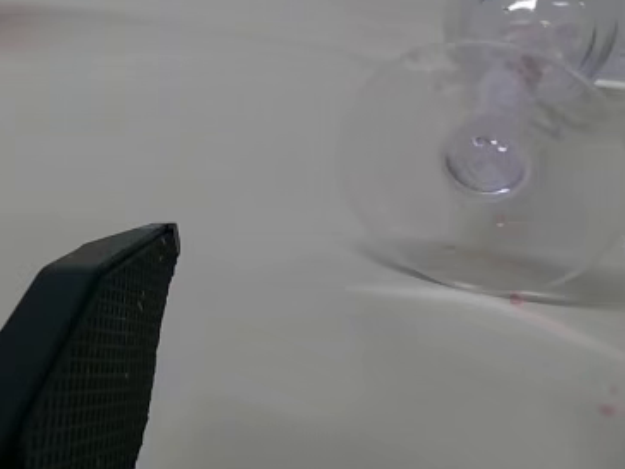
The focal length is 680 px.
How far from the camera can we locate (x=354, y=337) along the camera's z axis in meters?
0.186

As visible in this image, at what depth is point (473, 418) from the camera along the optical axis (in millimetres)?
162

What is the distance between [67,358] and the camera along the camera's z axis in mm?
67

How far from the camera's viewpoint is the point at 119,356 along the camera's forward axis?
80 mm

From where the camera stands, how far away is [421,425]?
0.534ft

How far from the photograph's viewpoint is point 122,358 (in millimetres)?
81

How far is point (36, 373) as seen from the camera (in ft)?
0.207

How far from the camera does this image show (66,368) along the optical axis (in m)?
0.066
